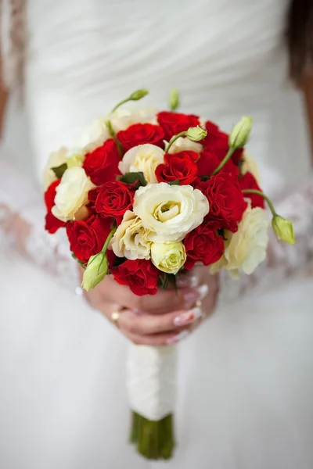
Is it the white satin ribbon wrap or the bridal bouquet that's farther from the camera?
The white satin ribbon wrap is more distant.
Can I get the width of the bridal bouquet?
The bridal bouquet: about 20.0cm.
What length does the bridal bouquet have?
Best guess, 29.7cm.
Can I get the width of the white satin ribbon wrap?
I'd say 4.9cm.
